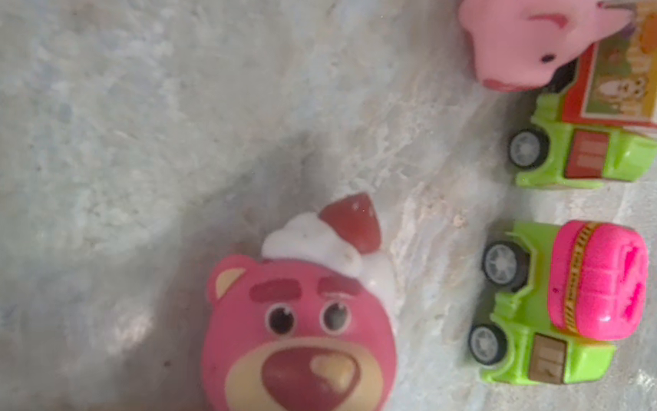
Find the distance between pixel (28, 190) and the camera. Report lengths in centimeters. I'd estimate 8.3 cm.
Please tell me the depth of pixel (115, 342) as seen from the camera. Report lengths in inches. 3.8 in or so.
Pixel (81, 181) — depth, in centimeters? Its depth is about 8.7 cm.
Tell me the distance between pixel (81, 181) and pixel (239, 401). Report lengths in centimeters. About 4.5 cm, straight-line.
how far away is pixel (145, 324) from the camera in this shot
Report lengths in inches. It's about 3.9 in away.
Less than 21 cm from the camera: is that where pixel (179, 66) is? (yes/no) yes
